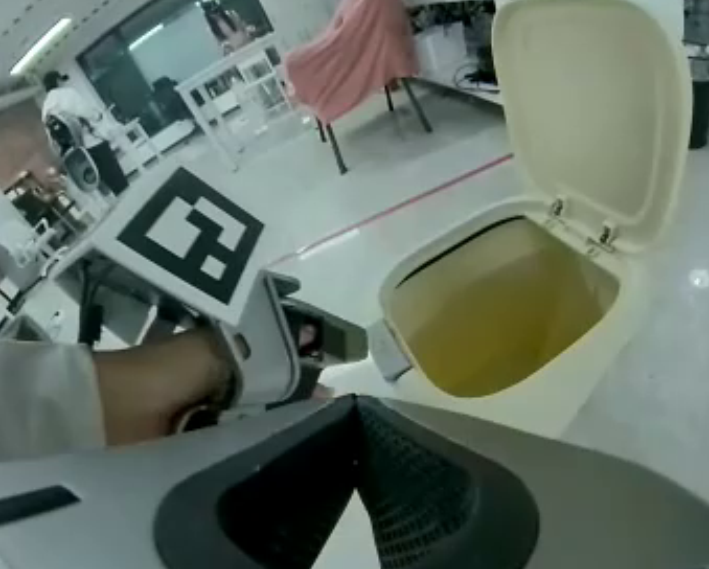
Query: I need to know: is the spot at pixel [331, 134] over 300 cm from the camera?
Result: Nope.
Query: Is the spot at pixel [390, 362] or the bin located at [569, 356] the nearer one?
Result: The bin located at [569, 356].
